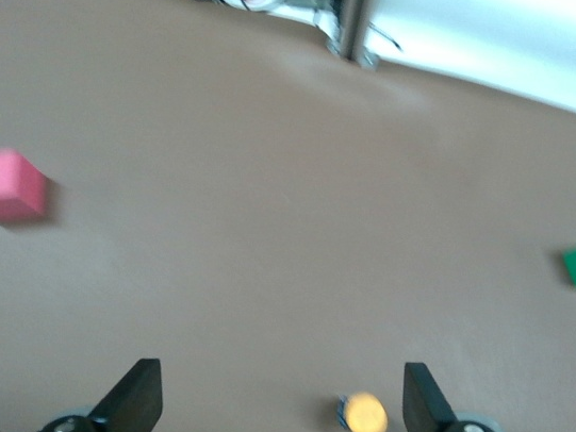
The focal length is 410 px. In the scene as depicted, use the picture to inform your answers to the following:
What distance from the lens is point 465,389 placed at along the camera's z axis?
46.0cm

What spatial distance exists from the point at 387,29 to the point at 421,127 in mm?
195

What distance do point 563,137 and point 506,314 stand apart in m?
0.299

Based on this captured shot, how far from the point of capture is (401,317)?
49.2 centimetres

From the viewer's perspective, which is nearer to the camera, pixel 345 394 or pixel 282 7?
pixel 345 394

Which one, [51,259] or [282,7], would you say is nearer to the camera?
[51,259]

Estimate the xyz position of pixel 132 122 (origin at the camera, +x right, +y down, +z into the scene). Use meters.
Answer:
(-0.218, -0.131, 0.596)

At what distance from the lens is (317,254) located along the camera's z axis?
522mm

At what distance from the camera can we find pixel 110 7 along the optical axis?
26.81 inches

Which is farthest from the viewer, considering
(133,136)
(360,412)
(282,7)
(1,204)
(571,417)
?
(282,7)

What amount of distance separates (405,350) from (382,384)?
48 mm

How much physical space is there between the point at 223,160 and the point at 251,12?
0.281 meters

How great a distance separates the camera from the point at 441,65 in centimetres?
65.0

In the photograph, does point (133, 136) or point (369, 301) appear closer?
point (369, 301)

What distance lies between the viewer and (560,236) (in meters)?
0.537

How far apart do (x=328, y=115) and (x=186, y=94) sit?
21.0 centimetres

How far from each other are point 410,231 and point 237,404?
300 millimetres

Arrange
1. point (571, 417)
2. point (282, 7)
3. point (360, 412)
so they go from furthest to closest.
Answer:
point (282, 7) > point (571, 417) > point (360, 412)

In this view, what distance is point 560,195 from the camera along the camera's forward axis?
561mm

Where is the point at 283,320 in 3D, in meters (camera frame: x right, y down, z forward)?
(-0.005, 0.125, 0.489)

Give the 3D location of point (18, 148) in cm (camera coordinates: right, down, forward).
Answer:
(-36.3, -9.1, 57.6)

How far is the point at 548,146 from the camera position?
0.593 meters

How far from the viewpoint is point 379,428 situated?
371 millimetres
